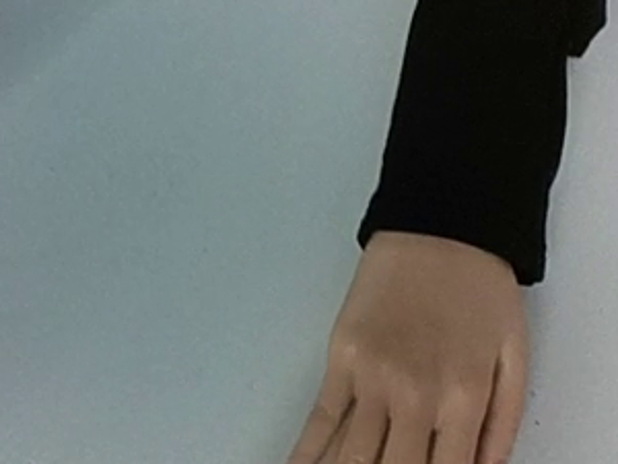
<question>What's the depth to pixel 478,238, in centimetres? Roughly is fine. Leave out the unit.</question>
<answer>29</answer>
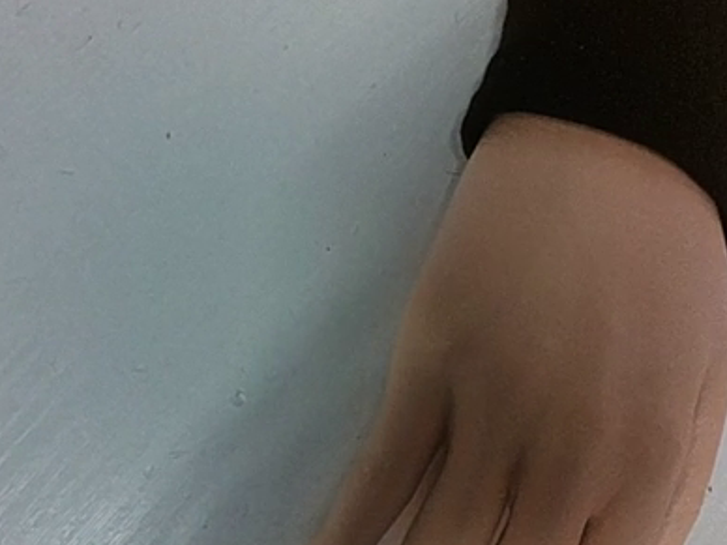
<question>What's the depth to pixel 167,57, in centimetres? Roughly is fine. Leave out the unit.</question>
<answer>16</answer>
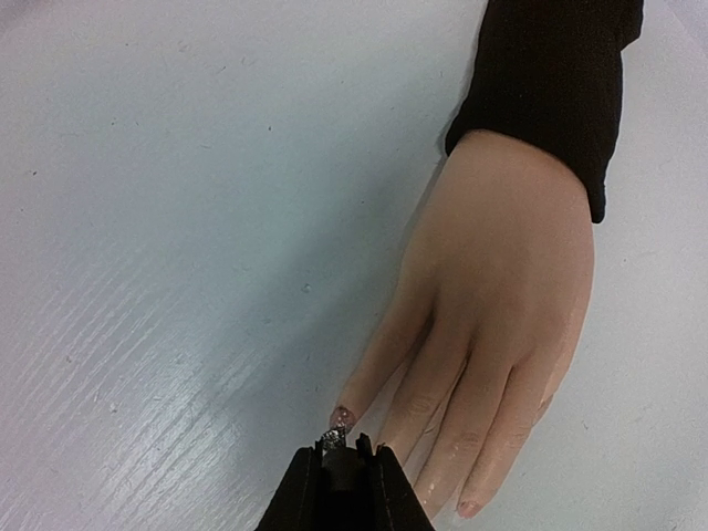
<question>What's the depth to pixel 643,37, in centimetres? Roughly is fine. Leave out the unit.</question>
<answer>21</answer>
